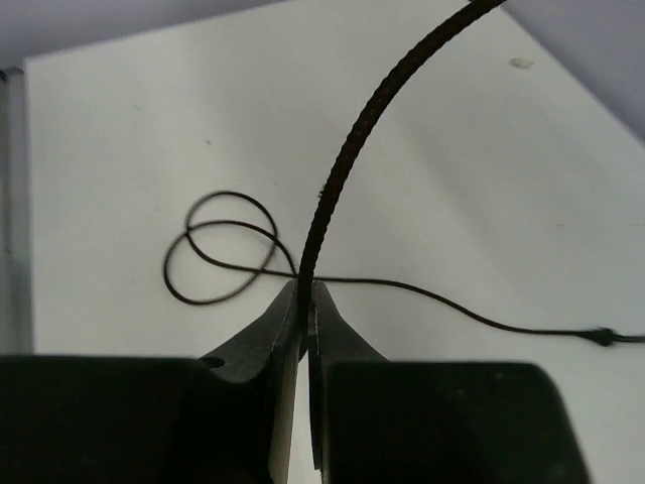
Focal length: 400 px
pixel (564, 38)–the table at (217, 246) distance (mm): 540
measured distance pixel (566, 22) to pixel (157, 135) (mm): 558
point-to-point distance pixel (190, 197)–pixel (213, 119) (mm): 120
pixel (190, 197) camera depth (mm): 436
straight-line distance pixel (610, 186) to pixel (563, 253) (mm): 116
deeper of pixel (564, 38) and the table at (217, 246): pixel (564, 38)
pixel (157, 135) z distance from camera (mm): 482
